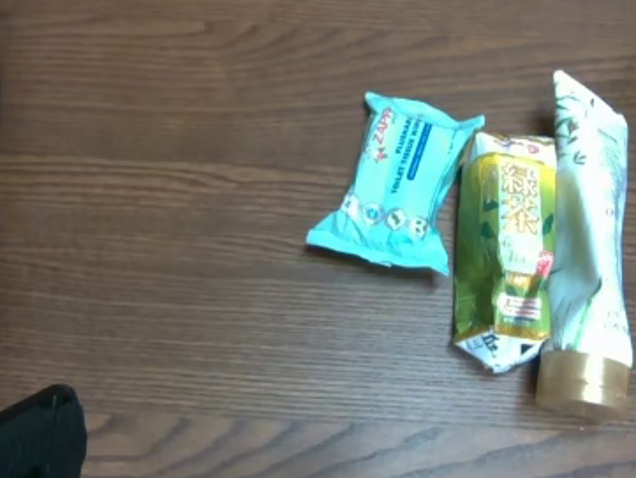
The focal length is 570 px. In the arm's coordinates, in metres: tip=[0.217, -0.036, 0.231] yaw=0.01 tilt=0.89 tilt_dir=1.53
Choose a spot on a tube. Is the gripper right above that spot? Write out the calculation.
Tube: pixel (587, 348)
Where the gripper would land: (344, 461)
Offset right in the image ≈ 0.126 m
Offset up in the image ≈ 0.055 m
Image right, in the arm's axes = (cos(yaw), sin(yaw)) = (cos(0.01), sin(0.01)) = (1.000, 0.010)
Image up, in the arm's axes = (-sin(yaw), cos(yaw)) = (-0.010, 1.000)
Move = offset right × image right + offset up × image up = 0.126 × (1.000, 0.010) + 0.055 × (-0.010, 1.000) = (0.125, 0.056) m
Target = tip + move = (0.217, -0.036) + (0.125, 0.056) = (0.342, 0.020) m
Distance to move = √(0.125² + 0.056²) = 0.137 m
Lined up (within 0.02 m)? 0.137 ≥ 0.02, so no
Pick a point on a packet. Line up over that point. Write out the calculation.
Packet: pixel (379, 230)
Where the gripper would land: (344, 461)
Offset right in the image ≈ 0.015 m
Offset up in the image ≈ 0.127 m
Image right, in the arm's axes = (cos(yaw), sin(yaw)) = (cos(0.01), sin(0.01)) = (1.000, 0.010)
Image up, in the arm's axes = (-sin(yaw), cos(yaw)) = (-0.010, 1.000)
Move = offset right × image right + offset up × image up = 0.015 × (1.000, 0.010) + 0.127 × (-0.010, 1.000) = (0.014, 0.127) m
Target = tip + move = (0.217, -0.036) + (0.014, 0.127) = (0.231, 0.091) m
Distance to move = √(0.014² + 0.127²) = 0.128 m
Lined up to begin with (within 0.02 m)? 0.128 ≥ 0.02, so no
